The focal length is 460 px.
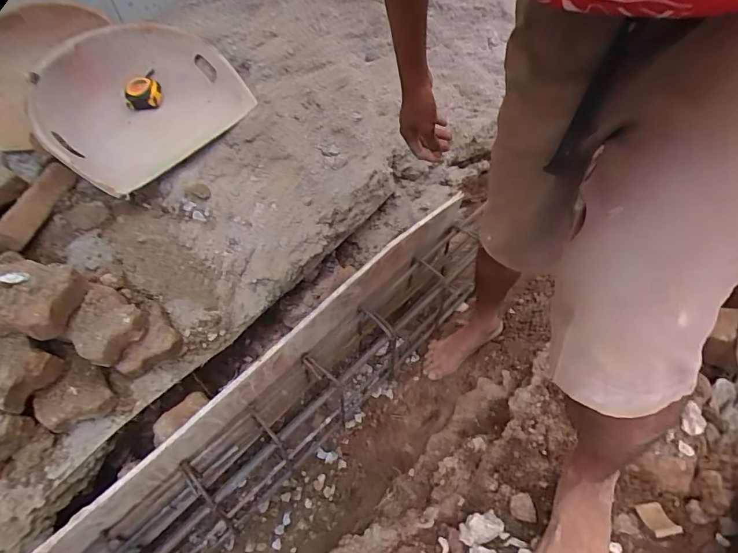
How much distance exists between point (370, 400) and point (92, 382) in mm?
595

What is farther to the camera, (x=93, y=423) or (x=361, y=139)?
(x=361, y=139)

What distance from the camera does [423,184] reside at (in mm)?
1260

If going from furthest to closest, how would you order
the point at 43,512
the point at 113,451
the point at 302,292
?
the point at 302,292, the point at 113,451, the point at 43,512

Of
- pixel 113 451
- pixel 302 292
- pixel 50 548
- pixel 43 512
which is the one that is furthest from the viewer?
pixel 302 292

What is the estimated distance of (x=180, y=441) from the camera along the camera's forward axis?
785mm

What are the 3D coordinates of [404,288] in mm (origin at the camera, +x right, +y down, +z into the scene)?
(89, 30, 1146)

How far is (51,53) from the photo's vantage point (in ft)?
3.60

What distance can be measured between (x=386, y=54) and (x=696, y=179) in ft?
3.40

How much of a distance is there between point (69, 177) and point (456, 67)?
1.02m

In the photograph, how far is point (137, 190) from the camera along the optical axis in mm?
1004

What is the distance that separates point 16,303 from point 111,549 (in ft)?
1.50

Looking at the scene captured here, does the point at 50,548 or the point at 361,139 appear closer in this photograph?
the point at 50,548

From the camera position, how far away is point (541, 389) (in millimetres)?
824

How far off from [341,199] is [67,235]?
0.60 metres

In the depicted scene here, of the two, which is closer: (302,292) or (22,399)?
(22,399)

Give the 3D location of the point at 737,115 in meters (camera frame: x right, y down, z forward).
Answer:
(0.241, -0.105, 0.300)

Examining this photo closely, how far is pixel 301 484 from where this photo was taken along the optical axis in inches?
40.74

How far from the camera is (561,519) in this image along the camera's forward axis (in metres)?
0.60

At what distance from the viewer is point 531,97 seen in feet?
1.95

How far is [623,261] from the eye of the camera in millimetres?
290

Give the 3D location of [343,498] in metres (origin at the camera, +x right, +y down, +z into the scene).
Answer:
(-0.055, 0.478, 0.988)

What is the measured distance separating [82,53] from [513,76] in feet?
3.49
